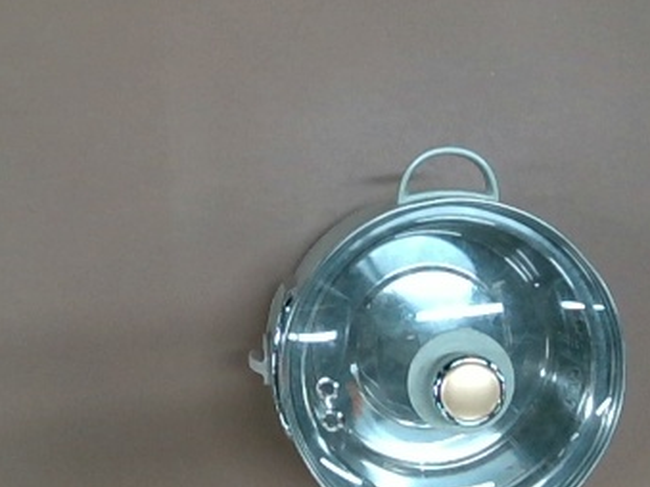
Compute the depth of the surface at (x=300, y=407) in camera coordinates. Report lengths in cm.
Around 52.1 centimetres.
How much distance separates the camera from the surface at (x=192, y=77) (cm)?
62.5 centimetres from the camera.
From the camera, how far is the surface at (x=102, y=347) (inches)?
About 24.7 inches from the camera.
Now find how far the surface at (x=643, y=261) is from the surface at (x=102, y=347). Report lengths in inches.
It comes to 18.5 inches.
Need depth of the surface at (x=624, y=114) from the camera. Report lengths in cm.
Around 63.4 centimetres.
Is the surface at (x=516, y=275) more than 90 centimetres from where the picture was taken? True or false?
false
